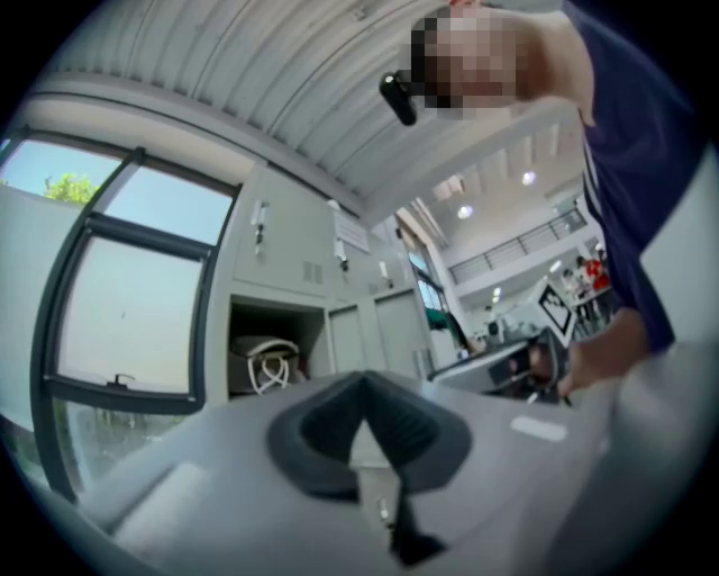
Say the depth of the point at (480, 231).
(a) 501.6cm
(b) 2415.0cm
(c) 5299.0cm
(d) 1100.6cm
a
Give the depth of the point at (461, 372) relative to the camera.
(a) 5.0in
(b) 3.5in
a
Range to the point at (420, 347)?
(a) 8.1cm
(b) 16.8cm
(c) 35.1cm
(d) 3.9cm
c
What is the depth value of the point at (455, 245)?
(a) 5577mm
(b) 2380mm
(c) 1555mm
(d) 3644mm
a
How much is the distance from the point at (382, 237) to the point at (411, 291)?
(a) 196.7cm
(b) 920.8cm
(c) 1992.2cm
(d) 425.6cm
a
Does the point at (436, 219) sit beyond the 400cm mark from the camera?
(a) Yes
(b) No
a
